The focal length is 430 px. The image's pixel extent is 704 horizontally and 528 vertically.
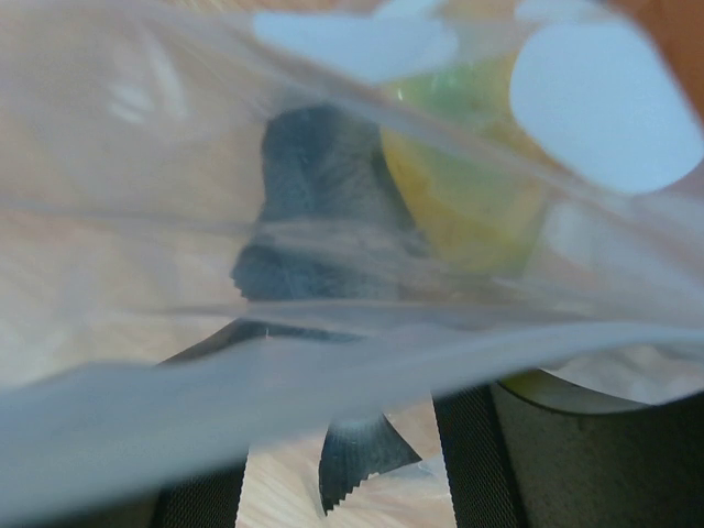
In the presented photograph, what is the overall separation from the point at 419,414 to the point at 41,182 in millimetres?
229

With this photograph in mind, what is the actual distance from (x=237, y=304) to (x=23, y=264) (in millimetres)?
115

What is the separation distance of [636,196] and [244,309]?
204 mm

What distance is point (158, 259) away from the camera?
0.715 ft

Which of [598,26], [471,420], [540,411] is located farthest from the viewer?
[598,26]

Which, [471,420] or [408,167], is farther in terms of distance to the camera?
[408,167]

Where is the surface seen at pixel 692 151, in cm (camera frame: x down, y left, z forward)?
(-5.3, -16.5, 20.1)

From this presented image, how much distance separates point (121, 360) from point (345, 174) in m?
0.153

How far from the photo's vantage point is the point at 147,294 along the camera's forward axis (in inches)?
8.66

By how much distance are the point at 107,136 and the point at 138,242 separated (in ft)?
0.181

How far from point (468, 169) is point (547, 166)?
0.126 ft

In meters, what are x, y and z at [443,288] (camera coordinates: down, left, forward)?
(0.014, -0.049, 0.218)

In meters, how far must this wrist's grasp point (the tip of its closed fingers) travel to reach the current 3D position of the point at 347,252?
0.072

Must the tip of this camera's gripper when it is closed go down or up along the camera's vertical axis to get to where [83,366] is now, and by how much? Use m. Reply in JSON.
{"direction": "down", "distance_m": 0.036}

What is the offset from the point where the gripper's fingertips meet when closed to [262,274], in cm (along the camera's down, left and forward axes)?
(-1.4, 4.2, 6.7)

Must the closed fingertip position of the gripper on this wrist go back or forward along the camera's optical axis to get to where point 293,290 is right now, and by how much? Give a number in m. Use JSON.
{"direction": "forward", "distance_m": 0.067}

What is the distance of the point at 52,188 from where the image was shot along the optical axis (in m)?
0.216

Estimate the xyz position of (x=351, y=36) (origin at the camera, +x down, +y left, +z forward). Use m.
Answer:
(-0.109, -0.002, 0.205)

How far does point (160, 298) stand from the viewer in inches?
8.66

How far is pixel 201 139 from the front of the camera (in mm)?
212

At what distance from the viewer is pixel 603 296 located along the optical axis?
21.4 centimetres

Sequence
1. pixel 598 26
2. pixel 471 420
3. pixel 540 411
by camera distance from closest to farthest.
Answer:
1. pixel 540 411
2. pixel 471 420
3. pixel 598 26

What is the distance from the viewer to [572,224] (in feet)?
0.690

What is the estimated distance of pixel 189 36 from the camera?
0.680 ft

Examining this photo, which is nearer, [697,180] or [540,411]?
[540,411]

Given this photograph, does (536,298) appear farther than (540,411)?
Yes

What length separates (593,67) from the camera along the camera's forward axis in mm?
200
